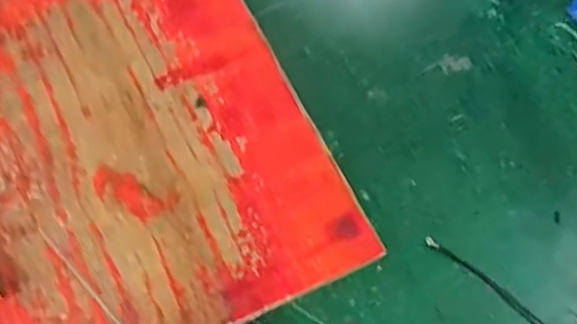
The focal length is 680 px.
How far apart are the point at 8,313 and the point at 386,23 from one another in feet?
4.28

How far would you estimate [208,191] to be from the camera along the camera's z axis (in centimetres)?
67.7

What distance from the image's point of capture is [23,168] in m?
0.67

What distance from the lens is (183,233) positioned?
2.159 feet

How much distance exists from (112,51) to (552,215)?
1.08 m

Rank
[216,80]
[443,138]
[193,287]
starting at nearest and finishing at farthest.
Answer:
[193,287], [216,80], [443,138]

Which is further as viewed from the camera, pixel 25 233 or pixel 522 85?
pixel 522 85

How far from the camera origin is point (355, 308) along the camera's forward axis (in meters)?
1.38

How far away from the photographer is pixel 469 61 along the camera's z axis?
5.257 feet

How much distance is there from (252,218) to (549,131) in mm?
1100

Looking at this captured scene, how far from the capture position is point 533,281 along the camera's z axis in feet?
4.63

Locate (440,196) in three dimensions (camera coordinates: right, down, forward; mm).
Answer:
(326, 77, 1470)

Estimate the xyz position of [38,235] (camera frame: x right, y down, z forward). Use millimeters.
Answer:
(-242, 71, 643)

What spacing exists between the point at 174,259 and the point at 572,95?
1248 millimetres

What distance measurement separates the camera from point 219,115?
0.71m

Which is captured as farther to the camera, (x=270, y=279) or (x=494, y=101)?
(x=494, y=101)

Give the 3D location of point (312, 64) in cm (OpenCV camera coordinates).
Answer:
(5.2, -21.5, 152.1)

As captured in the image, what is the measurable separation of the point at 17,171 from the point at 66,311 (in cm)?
15.5

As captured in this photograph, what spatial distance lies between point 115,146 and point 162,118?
0.187 feet

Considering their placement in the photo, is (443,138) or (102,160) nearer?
(102,160)

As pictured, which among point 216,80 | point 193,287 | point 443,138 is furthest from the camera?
point 443,138

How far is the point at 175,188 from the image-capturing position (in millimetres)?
675

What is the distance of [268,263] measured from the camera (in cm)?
65.2
